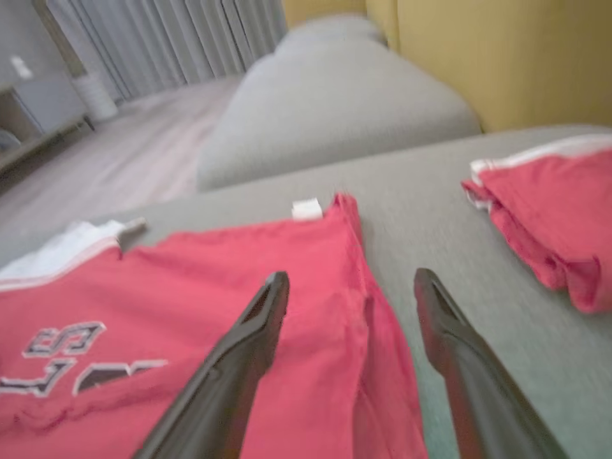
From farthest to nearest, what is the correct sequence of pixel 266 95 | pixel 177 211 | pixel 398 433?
pixel 266 95
pixel 177 211
pixel 398 433

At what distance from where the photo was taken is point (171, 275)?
26.8cm

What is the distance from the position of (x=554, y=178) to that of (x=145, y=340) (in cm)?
31.6

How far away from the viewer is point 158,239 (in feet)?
1.15

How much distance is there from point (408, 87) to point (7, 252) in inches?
28.45

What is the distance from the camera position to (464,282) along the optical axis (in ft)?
0.65

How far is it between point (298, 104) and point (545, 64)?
448 millimetres

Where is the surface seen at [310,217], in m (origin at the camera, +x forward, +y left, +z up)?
(0.275, -0.004, 0.010)

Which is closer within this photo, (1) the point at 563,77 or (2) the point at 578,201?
(2) the point at 578,201

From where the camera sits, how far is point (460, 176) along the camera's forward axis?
305 millimetres

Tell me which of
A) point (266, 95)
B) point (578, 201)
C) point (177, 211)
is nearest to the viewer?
point (578, 201)

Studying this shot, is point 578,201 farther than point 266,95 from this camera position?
No

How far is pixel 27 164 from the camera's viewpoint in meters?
2.51

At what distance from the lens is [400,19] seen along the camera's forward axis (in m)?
1.28

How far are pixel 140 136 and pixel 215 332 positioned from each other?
2.48 metres

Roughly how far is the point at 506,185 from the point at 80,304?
1.145ft

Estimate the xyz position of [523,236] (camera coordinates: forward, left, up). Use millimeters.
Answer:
(193, -146, -4)

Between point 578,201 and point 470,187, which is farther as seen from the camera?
point 470,187

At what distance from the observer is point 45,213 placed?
5.321ft

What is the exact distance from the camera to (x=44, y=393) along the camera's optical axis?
214 millimetres

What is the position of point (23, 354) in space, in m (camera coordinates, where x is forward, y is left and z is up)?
(0.246, 0.211, -0.094)

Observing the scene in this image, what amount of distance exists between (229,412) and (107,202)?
172.4 centimetres

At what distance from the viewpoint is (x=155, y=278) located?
10.54 inches
